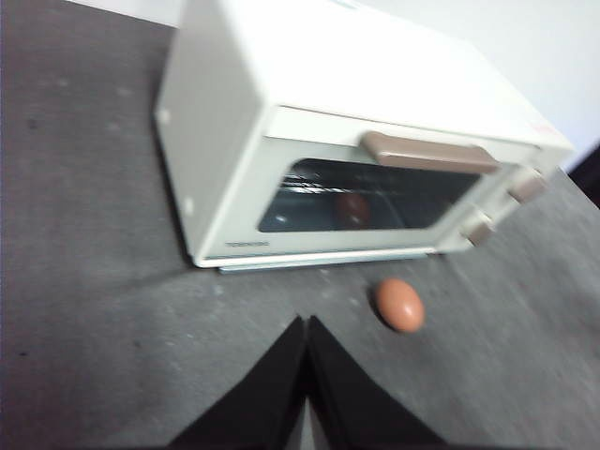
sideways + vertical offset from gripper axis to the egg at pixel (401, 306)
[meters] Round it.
Right by 0.10 m, then down by 0.16 m.
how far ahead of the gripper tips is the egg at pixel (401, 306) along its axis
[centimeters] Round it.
28 cm.
